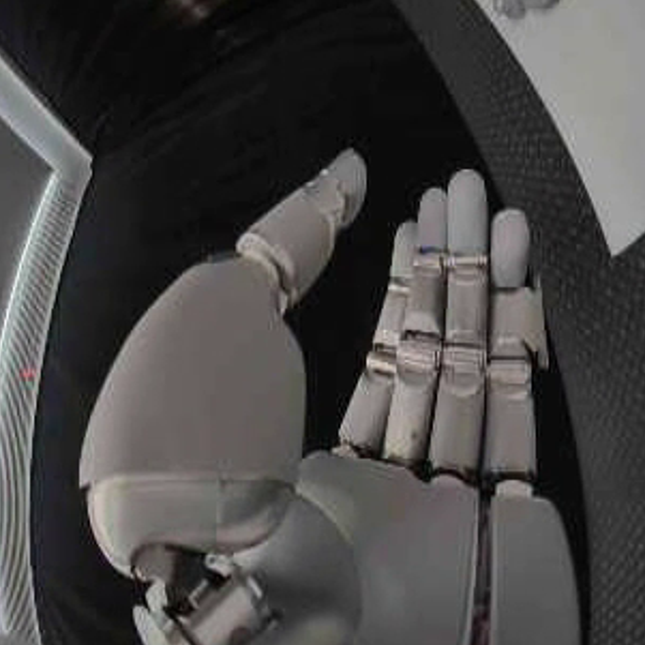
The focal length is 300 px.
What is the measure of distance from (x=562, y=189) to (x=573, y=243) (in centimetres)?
3.4

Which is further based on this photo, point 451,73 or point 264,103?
point 264,103

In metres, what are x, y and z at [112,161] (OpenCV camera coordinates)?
(-1.245, -0.727, 1.341)

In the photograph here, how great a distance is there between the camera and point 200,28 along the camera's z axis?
3.437 feet

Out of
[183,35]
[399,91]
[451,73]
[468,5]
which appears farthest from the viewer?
[183,35]

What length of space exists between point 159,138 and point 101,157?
2.155 ft

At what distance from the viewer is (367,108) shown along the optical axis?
0.797m

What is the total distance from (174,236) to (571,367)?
3.821ft

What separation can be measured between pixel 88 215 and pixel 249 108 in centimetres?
118.0

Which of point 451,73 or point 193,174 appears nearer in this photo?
point 451,73

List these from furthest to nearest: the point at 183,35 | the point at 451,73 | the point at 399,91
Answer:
the point at 183,35, the point at 399,91, the point at 451,73

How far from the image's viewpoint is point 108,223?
1.237 m

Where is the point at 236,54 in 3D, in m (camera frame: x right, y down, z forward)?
(-0.398, -0.969, 1.066)

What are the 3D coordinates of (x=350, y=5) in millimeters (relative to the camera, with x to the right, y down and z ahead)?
(112, -1017, 888)

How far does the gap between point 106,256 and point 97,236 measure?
0.182 metres

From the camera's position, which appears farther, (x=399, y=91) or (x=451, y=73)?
(x=399, y=91)

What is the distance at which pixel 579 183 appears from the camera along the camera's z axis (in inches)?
5.72

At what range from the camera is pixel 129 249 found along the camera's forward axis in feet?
3.672

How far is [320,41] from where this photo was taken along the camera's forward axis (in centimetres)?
90.7

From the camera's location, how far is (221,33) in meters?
1.081

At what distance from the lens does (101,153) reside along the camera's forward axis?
4.682ft

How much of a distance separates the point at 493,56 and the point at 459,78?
0.105 m

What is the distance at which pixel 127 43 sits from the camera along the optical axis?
100.7 centimetres
